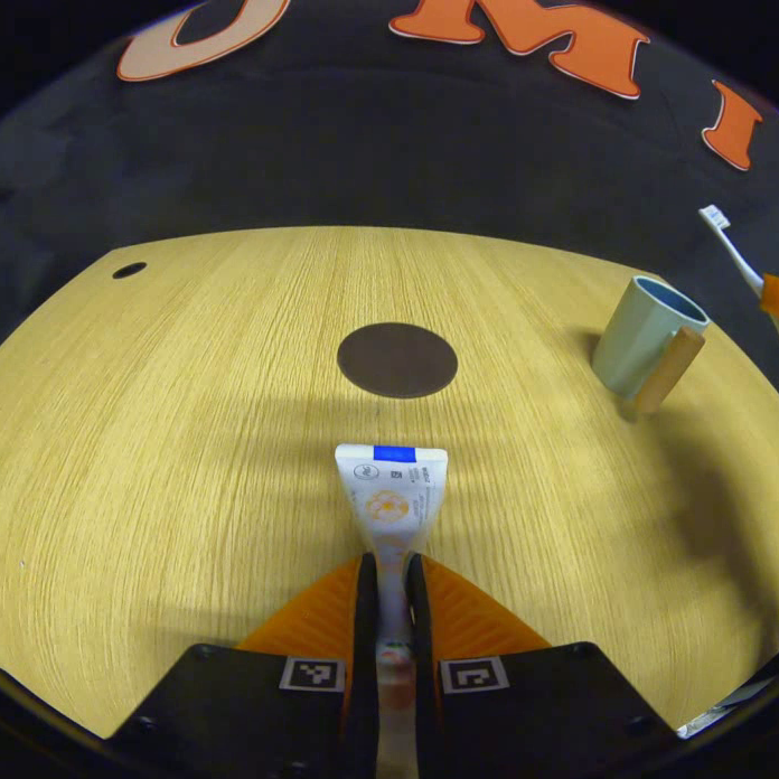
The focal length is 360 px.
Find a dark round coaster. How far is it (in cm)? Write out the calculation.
Pixel: (397, 362)
Edges: (337, 360), (457, 360)
Size in the image = 457 - 337 = 120 px
Actual size ~ 9.0 cm
Distance from the camera = focal length * actual size / size in the image = 360 * 9.0 / 120 = 27.0 cm
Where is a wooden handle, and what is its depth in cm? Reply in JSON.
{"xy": [686, 343], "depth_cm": 17.1}
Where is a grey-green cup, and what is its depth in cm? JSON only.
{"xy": [656, 309], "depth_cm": 19.6}
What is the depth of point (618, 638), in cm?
12.3
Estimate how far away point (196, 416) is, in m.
0.21
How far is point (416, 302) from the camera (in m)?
0.33
